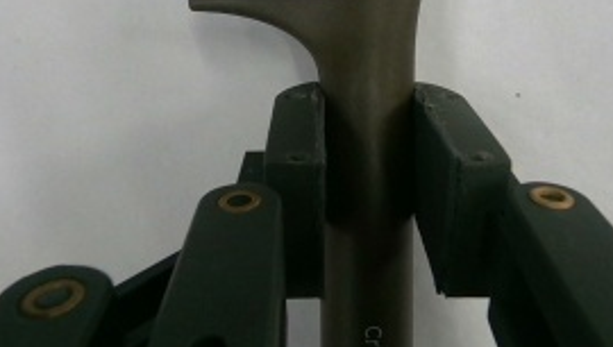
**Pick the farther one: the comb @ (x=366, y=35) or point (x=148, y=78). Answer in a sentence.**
Measured from the camera, the farther of the comb @ (x=366, y=35) and point (x=148, y=78) is point (x=148, y=78).

